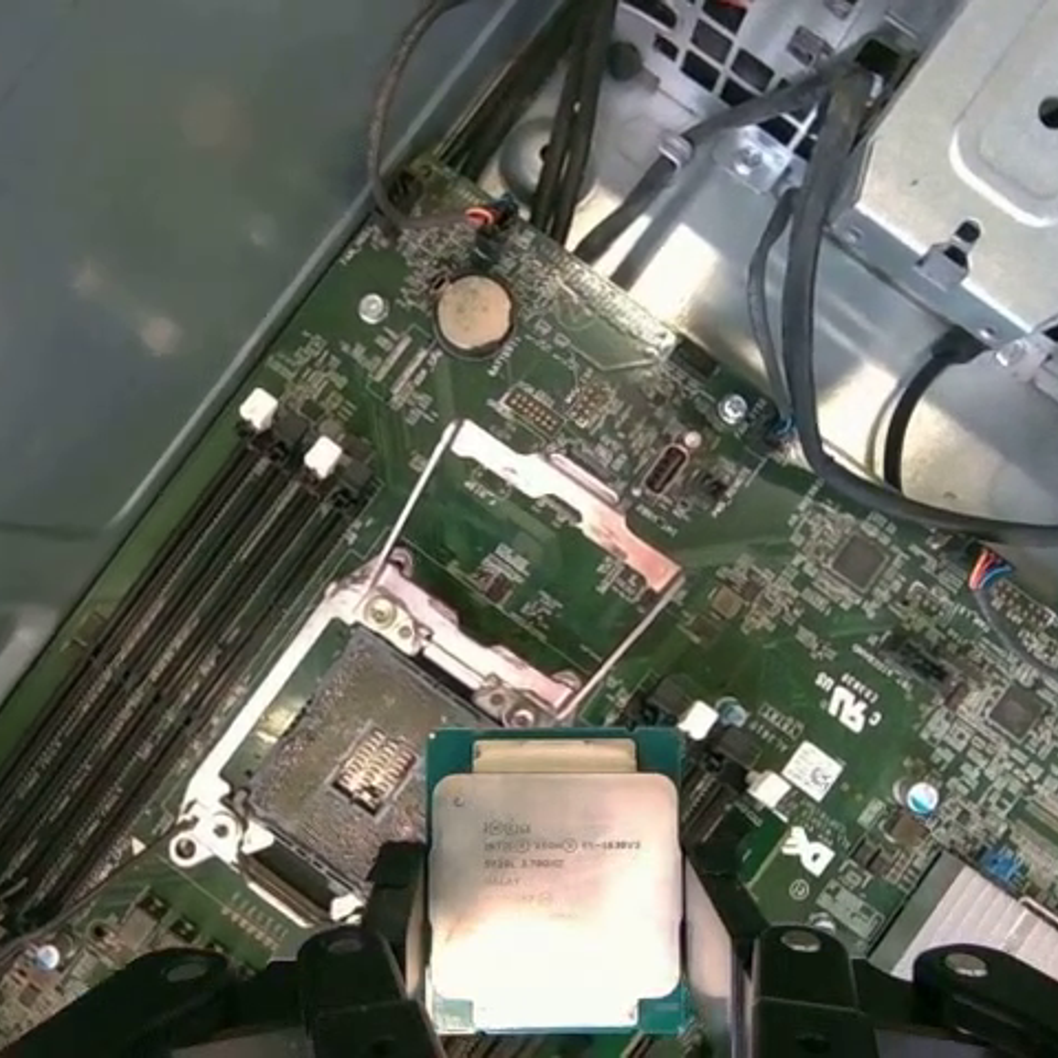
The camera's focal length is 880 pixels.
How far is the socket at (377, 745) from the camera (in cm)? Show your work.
Real size ≈ 5.6 cm
Endpoints: (302, 849), (428, 677)
Size in the image = √((428 − 302)² + (849 − 677)²) = 213 px
Depth = focal length × real size / size in the image = 880 × 5.6 / 213 = 23.1 cm
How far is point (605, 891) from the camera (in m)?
0.15
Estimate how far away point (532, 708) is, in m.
0.23
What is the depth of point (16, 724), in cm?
23.3
